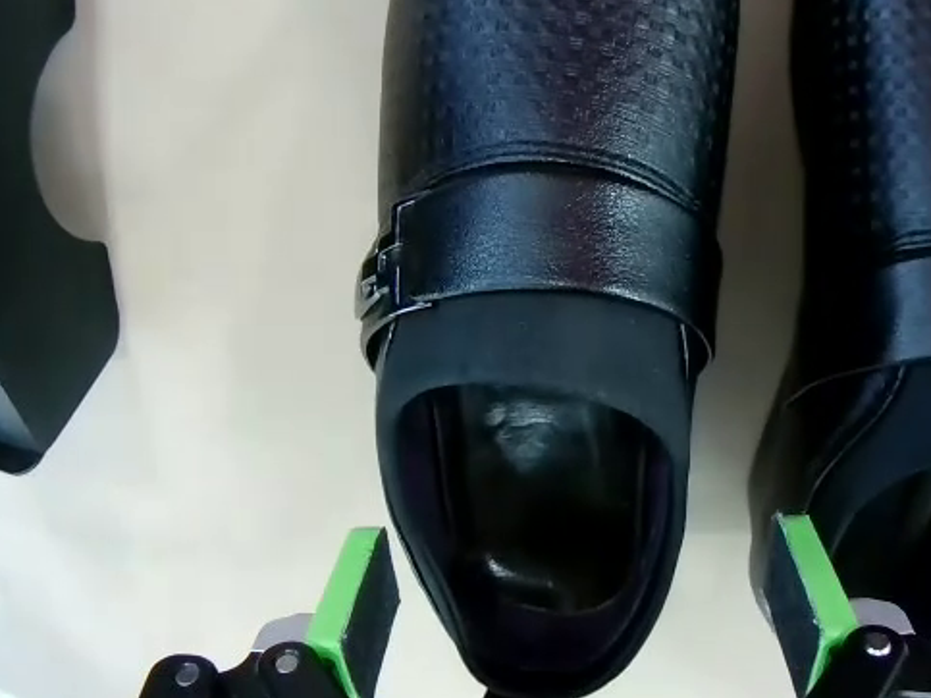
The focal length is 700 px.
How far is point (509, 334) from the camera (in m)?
0.12
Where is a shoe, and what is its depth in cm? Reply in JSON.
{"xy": [542, 270], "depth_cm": 12.2}
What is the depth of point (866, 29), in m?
0.14
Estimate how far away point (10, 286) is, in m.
0.17
